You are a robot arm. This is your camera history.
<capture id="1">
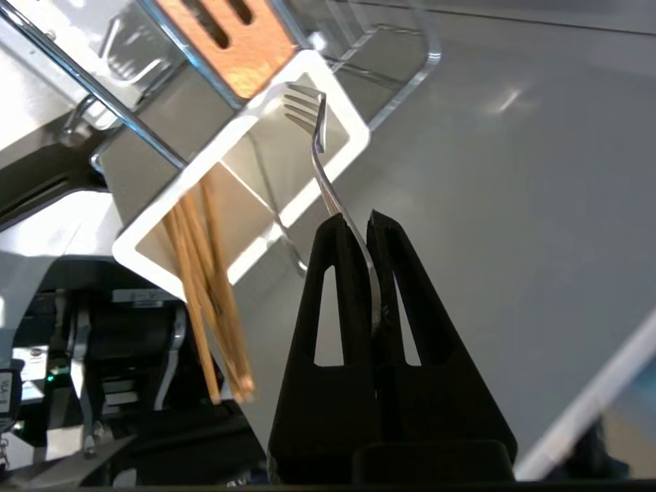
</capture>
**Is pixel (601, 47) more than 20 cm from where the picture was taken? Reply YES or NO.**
YES.

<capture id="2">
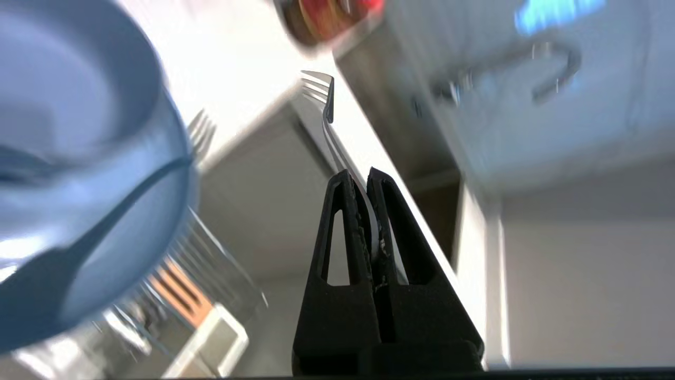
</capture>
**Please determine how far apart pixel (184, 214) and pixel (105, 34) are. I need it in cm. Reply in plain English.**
As the crow flies, pixel (184, 214) to pixel (105, 34) is 13.2 cm.

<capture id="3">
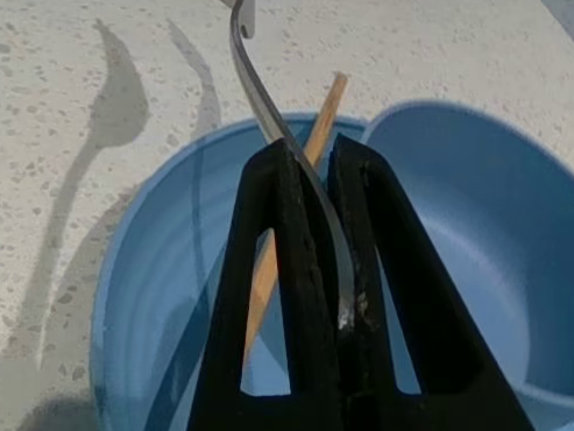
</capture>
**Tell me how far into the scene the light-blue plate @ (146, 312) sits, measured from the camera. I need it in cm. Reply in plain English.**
From the viewpoint of this photo, the light-blue plate @ (146, 312) is 23.2 cm away.

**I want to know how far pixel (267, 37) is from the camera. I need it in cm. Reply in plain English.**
Pixel (267, 37) appears at a camera distance of 34.1 cm.

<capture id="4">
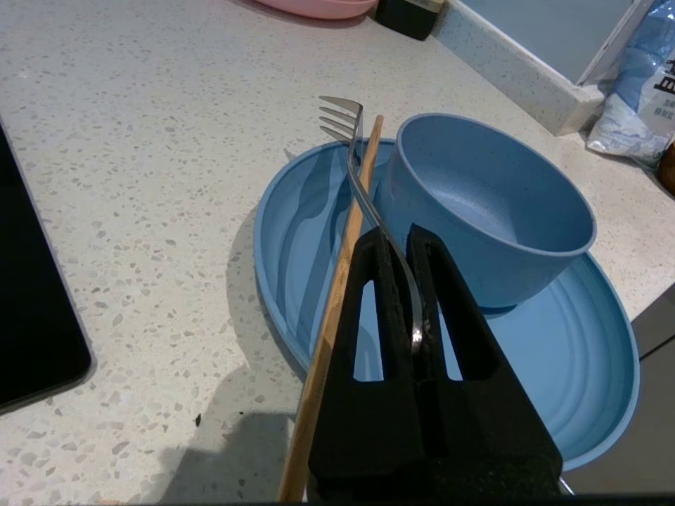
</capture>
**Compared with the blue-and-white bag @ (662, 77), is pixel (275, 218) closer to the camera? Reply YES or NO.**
YES.

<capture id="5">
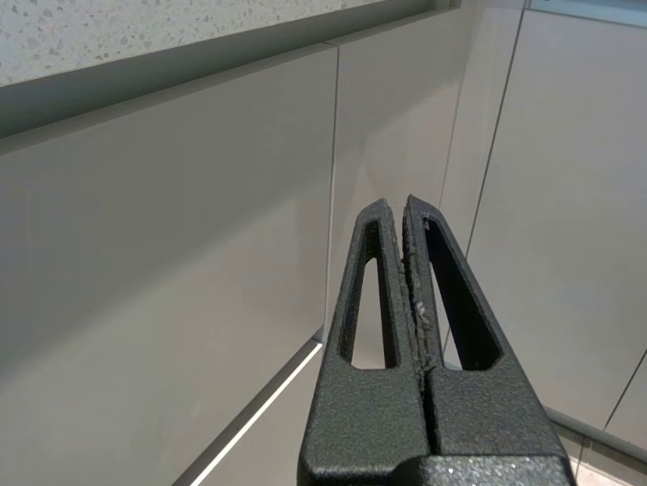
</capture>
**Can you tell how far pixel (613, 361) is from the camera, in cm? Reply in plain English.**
Measured from the camera, pixel (613, 361) is 83.4 cm away.

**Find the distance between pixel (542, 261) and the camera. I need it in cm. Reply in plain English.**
The estimated depth of pixel (542, 261) from the camera is 81.5 cm.

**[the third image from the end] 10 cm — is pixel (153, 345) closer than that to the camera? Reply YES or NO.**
NO.

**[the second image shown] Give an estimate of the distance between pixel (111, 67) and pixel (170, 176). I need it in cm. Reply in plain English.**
A straight line from pixel (111, 67) to pixel (170, 176) would be 8.4 cm long.

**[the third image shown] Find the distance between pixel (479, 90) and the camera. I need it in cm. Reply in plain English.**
The distance between the lens and pixel (479, 90) is 38.5 cm.

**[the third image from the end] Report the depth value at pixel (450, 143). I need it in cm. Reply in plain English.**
Along the camera's viewing axis, pixel (450, 143) is 28.5 cm out.

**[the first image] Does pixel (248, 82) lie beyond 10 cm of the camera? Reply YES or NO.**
YES.

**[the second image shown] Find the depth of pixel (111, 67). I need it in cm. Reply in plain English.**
Pixel (111, 67) is at a depth of 24.0 cm.

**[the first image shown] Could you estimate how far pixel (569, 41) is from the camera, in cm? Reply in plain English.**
Pixel (569, 41) sits 38.4 cm from the camera.

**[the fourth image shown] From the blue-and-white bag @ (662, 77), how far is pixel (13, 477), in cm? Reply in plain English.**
A straight line from the blue-and-white bag @ (662, 77) to pixel (13, 477) would be 51.4 cm long.

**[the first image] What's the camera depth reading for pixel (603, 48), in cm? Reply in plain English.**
The distance between the lens and pixel (603, 48) is 36.7 cm.

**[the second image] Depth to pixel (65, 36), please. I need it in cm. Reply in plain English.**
The range from the camera to pixel (65, 36) is 22.8 cm.

